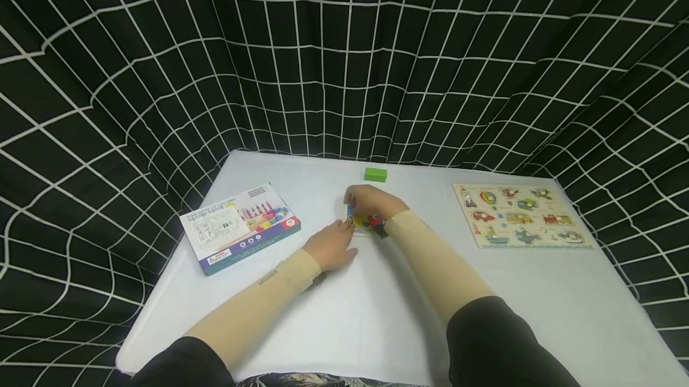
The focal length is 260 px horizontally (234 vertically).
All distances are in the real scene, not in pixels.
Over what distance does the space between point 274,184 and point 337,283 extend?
0.338 metres

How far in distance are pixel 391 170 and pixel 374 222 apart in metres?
0.243

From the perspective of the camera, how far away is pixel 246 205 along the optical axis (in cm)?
61.0

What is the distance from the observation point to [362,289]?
1.737ft

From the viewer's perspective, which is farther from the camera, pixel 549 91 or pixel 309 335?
pixel 549 91

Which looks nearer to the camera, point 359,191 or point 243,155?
point 359,191

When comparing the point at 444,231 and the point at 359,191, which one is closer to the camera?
the point at 359,191

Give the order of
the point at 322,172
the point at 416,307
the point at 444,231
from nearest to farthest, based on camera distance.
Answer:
the point at 416,307 < the point at 444,231 < the point at 322,172

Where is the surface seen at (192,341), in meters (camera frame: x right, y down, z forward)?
(-0.207, 0.233, 0.362)

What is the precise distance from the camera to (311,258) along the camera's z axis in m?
0.464

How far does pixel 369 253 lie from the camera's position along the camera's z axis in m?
0.580

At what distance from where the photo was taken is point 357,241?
600 millimetres

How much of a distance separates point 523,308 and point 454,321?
0.270m

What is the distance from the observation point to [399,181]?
2.448 feet

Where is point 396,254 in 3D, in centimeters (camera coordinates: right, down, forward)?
(12.9, 15.3, 57.2)

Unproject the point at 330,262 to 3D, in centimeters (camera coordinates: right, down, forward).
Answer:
(-1.5, 14.7, 49.1)

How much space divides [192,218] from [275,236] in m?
0.196

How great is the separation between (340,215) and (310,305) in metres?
0.239

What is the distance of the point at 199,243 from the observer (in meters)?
0.537

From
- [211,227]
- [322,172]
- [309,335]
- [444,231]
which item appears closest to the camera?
[309,335]

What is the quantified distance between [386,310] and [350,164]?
43.5 centimetres

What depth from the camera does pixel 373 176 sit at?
0.719 m

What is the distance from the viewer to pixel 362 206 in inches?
22.07
